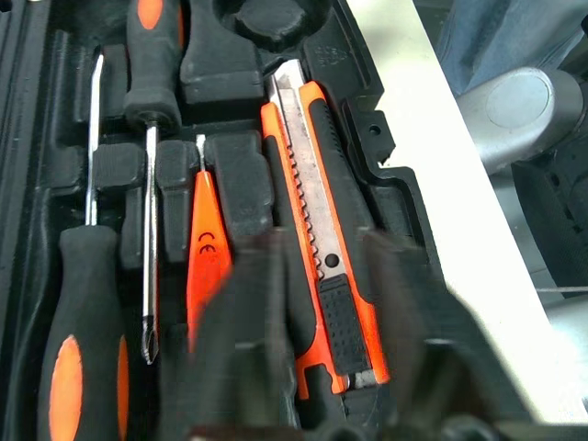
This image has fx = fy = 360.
Input: The spot at <278, 100>: how much farther than the thin all-orange screwdriver near <208, 248>? A rough figure will do.
Output: 34 mm
Input: The spot at <272, 73>: how much farther than the utility knife near <317, 211>? A rough figure will do.
Output: 29 mm
Input: The spot at <270, 99>: how much farther than the spot at <356, 418>? A rough figure will do.
Output: 55 mm
Input: Distance of the spot at <224, 257> from the lens? A rough figure will do.
Output: 127 mm
Input: What's the z-distance of the spot at <359, 404> from the camera? A rough figure will do.
Output: 112 mm
